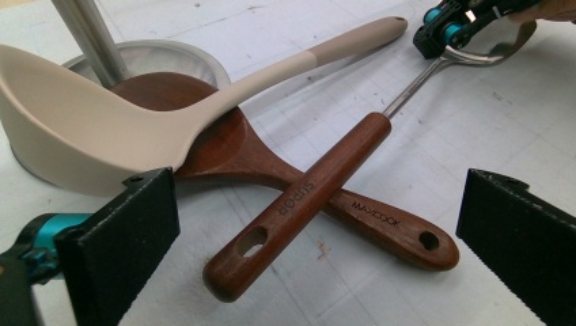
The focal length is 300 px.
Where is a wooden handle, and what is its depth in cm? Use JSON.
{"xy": [232, 269], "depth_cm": 11.8}
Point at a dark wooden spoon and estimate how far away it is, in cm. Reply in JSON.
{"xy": [231, 158], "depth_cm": 16.0}
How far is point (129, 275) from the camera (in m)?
0.071
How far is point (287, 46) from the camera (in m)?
0.258
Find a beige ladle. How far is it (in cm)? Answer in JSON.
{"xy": [87, 139], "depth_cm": 14.0}
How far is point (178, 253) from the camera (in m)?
0.153
